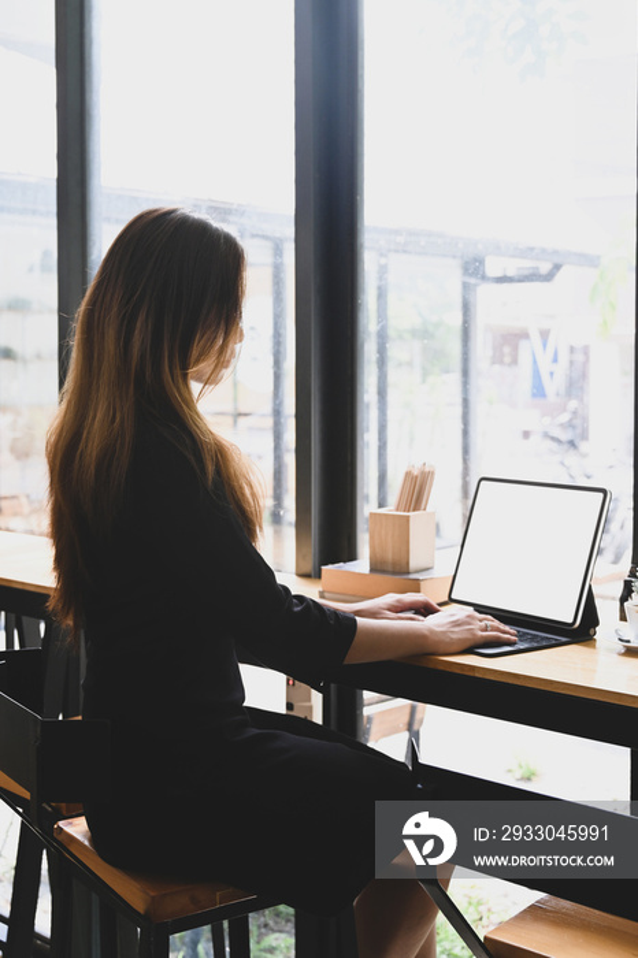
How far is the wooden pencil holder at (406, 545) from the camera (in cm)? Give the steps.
Endpoints: (368, 541), (435, 541)
Real size ~ 13.6 cm
Size in pixels = 435 - 368 = 67 px
Focal length ~ 1080 px
Distance = focal length * real size / size in pixels = 1080 * 13.6 / 67 = 219.2 cm
